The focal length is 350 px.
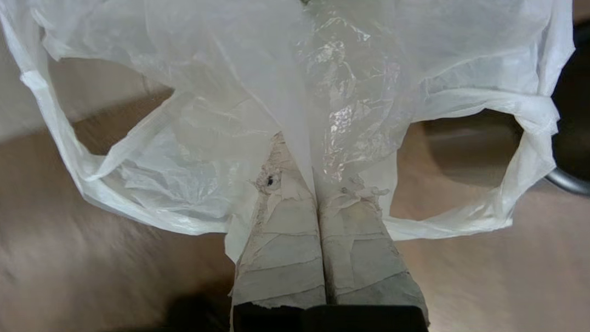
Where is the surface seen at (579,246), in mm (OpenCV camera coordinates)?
(541, 154, 696)

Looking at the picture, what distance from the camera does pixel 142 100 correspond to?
2.485ft

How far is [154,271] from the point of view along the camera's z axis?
0.756 metres

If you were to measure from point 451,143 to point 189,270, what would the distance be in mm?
599

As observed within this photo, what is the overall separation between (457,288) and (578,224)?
0.262m

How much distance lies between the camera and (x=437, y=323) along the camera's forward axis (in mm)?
697

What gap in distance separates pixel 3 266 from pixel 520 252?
3.676 feet

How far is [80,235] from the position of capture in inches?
30.30

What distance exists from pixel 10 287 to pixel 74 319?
0.579ft

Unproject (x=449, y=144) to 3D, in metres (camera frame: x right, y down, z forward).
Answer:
(0.304, -0.044, 0.711)

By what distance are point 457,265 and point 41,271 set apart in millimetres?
900

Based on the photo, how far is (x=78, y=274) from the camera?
2.527 feet

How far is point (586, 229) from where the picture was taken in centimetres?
69.8

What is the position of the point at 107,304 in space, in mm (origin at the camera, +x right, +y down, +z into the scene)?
(-419, 308, 765)

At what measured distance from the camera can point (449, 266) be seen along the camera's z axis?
0.706m

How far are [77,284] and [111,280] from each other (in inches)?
3.27

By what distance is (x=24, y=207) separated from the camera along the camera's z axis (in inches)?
30.71

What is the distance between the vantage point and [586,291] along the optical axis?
0.689 meters
